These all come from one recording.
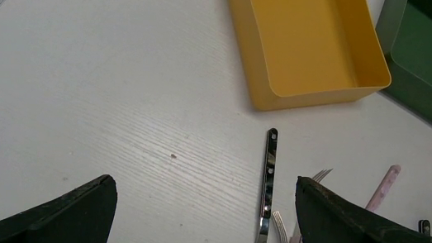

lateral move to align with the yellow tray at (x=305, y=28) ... right 135 millimetres
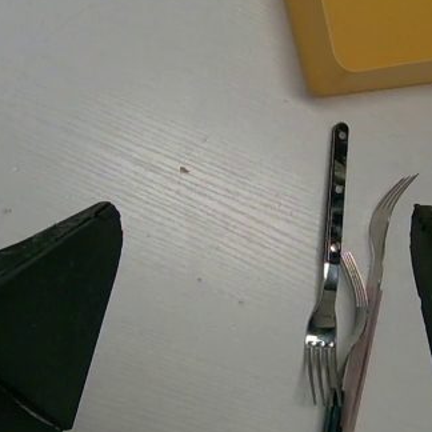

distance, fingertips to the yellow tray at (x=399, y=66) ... 287 millimetres
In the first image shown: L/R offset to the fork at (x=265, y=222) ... right 64 millimetres
